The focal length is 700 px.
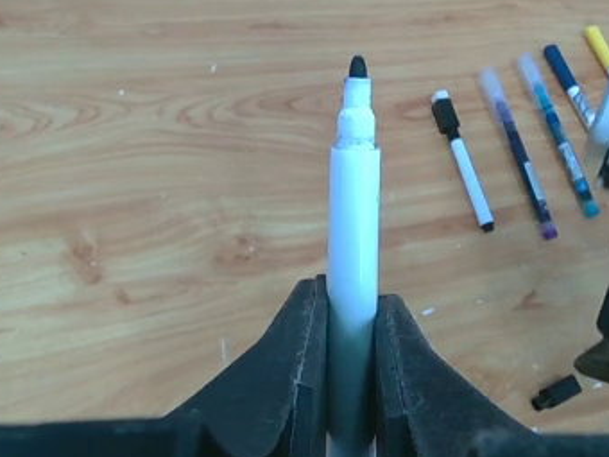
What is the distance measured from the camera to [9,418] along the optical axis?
36.8 cm

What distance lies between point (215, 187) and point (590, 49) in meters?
0.353

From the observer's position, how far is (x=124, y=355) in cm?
39.3

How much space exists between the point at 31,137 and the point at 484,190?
0.301m

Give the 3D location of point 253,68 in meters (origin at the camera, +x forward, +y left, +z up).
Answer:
(0.492, 0.035, 0.112)

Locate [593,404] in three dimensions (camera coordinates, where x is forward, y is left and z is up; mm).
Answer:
(444, -189, -115)

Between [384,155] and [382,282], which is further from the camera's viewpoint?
[384,155]

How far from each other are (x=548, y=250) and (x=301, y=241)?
17.9 cm

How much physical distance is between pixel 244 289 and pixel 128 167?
105mm

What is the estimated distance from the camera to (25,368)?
380 millimetres

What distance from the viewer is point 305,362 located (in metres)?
0.101

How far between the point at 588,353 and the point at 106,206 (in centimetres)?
28.9

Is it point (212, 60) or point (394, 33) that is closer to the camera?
point (212, 60)

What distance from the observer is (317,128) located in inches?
19.04

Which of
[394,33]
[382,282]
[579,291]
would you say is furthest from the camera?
[394,33]

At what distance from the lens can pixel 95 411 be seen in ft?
1.242

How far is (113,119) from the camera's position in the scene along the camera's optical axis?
1.481ft

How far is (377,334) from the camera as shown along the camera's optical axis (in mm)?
120

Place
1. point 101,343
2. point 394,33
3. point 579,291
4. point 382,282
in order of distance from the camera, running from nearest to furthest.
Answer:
1. point 101,343
2. point 382,282
3. point 579,291
4. point 394,33

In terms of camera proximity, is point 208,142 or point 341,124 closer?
point 341,124

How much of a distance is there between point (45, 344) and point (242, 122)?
0.611ft

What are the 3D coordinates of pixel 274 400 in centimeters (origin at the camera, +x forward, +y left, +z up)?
(8.7, 0.4, -2.1)

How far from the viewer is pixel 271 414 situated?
0.270 feet
